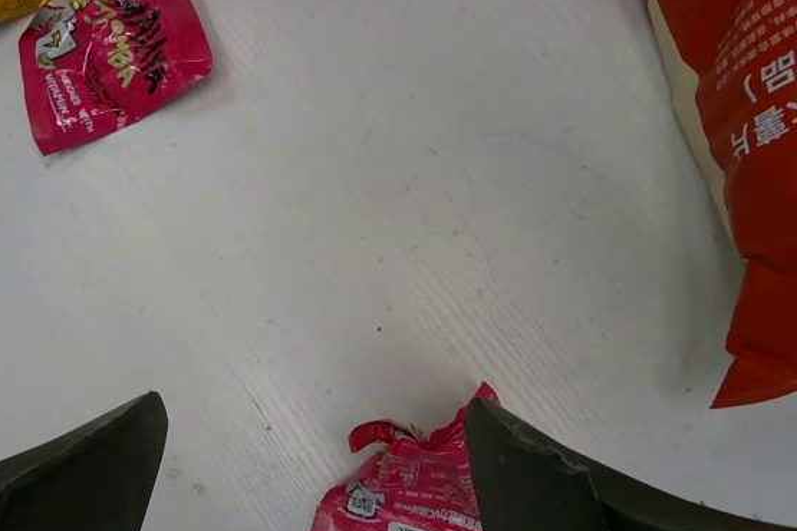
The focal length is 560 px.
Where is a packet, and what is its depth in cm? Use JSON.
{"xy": [105, 59], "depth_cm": 28.2}
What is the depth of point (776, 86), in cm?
18.8
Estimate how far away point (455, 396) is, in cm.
26.5
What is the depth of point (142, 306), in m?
0.29
